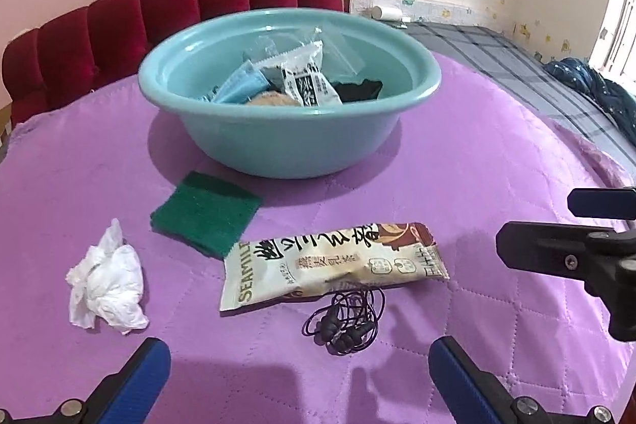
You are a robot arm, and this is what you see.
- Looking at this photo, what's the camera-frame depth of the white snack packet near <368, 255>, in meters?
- 0.202 m
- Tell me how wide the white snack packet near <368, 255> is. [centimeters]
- 3.8 cm
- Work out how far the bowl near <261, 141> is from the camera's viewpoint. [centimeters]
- 19.7 cm
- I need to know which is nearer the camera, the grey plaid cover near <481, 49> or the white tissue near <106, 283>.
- the white tissue
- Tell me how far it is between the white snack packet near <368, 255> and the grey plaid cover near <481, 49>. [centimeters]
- 157.9 cm
